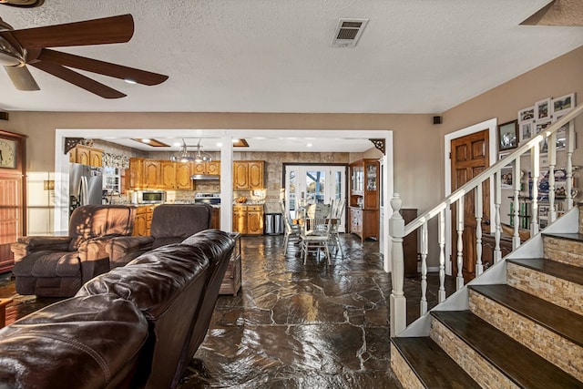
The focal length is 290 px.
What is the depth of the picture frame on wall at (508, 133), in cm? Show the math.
Edges: (507, 121), (509, 150)
Physical size ≈ 30.4 cm
Size in the image = √((509 - 507)² + (150 - 121)²) = 29 px
Distance from the camera = focal length × physical size / size in the image = 290 × 30.4 / 29 = 304.0 cm
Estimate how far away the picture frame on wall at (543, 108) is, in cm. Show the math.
Edges: (543, 99), (543, 119)
Physical size ≈ 18.9 cm
Size in the image = 119 - 99 = 20 px
Distance from the camera = focal length × physical size / size in the image = 290 × 18.9 / 20 = 274.1 cm
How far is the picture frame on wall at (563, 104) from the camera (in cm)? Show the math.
Edges: (574, 92), (553, 118)
Physical size ≈ 29.3 cm
Size in the image = √((574 - 553)² + (118 - 92)²) = 33 px
Distance from the camera = focal length × physical size / size in the image = 290 × 29.3 / 33 = 257.5 cm
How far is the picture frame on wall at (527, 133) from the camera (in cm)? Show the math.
Edges: (533, 121), (520, 143)
Physical size ≈ 25.7 cm
Size in the image = √((533 - 520)² + (143 - 121)²) = 26 px
Distance from the camera = focal length × physical size / size in the image = 290 × 25.7 / 26 = 286.7 cm
